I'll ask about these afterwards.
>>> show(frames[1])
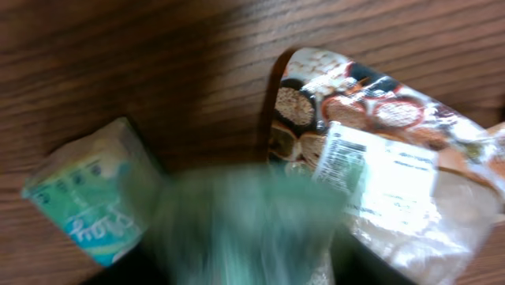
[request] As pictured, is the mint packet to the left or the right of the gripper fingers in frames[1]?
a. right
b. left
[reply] b
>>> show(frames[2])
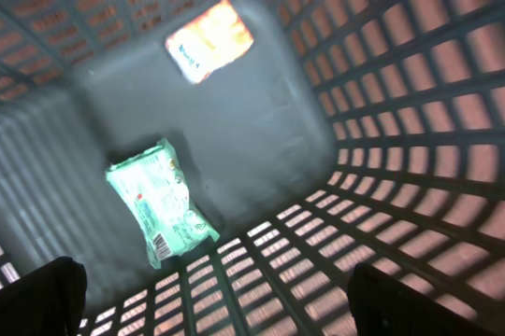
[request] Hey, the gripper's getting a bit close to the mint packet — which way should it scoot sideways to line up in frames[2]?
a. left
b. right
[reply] a
